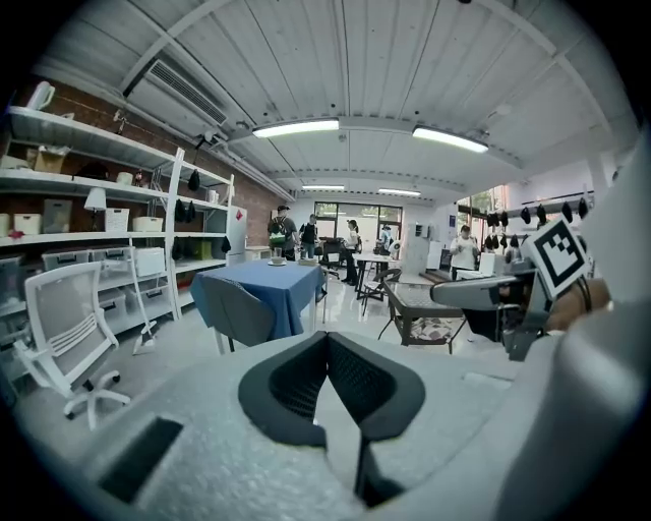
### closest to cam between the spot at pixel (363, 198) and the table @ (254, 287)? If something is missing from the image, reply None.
the table @ (254, 287)

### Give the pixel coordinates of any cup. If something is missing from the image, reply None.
(277, 262)

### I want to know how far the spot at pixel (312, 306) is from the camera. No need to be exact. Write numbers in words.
one hundred forty-four centimetres

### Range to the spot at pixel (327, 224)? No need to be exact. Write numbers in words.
five hundred twenty-seven centimetres

